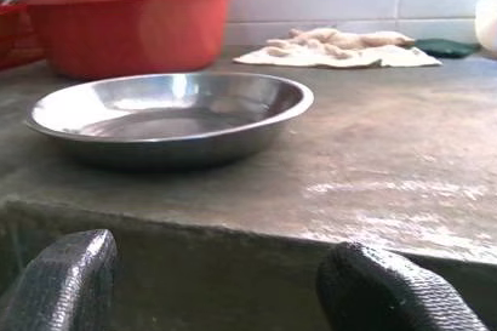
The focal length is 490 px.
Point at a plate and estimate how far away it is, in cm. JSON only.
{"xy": [170, 114], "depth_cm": 38.5}
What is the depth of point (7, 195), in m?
0.271
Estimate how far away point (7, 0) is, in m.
0.647
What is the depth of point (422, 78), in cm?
49.0
